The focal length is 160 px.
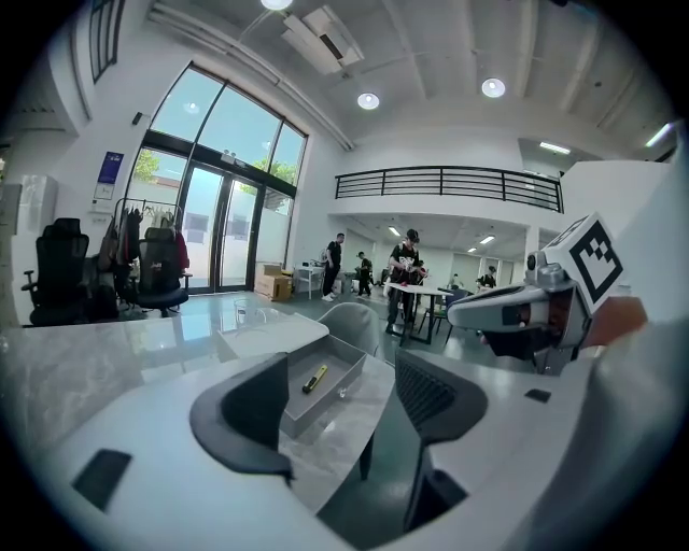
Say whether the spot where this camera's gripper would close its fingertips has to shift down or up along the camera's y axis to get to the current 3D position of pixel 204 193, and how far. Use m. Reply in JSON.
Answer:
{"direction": "up", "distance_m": 1.503}

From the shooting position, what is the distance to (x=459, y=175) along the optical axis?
298.4 centimetres

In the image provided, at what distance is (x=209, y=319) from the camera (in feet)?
5.649

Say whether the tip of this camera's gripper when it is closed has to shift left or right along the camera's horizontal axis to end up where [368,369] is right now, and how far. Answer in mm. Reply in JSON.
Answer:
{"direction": "right", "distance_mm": 53}

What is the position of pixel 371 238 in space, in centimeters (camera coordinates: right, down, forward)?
(109.0, -150.1, 638.4)

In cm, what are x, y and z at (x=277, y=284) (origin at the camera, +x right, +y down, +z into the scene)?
(-128.3, 16.9, 296.8)

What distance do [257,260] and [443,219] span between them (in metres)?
4.646

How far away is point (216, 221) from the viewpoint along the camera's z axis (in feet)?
8.088

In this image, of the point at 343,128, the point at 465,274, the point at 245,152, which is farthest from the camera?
the point at 465,274

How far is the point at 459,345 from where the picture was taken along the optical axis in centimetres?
197.1

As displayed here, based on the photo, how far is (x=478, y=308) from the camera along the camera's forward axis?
0.142 meters

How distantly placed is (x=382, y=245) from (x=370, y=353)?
5988 millimetres

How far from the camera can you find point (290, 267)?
154.27 inches

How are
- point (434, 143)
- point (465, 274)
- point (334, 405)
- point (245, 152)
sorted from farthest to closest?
point (465, 274) → point (434, 143) → point (245, 152) → point (334, 405)

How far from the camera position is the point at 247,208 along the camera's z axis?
9.580 feet

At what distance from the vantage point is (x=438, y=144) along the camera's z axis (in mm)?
3140

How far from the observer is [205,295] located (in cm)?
241.7

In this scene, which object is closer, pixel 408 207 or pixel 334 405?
pixel 334 405

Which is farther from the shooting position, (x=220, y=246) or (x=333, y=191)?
(x=333, y=191)

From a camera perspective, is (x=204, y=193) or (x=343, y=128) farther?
(x=343, y=128)

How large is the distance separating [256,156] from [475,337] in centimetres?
551.7

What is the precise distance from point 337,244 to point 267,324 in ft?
11.622

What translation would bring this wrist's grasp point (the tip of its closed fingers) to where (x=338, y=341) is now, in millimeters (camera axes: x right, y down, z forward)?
(-25, 125, 312)

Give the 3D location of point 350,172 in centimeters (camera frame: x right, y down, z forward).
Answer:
(16.9, -306.5, 437.0)

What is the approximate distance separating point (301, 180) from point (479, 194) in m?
4.237

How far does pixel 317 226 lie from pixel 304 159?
6.053 feet

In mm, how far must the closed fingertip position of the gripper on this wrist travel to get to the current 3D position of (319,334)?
316
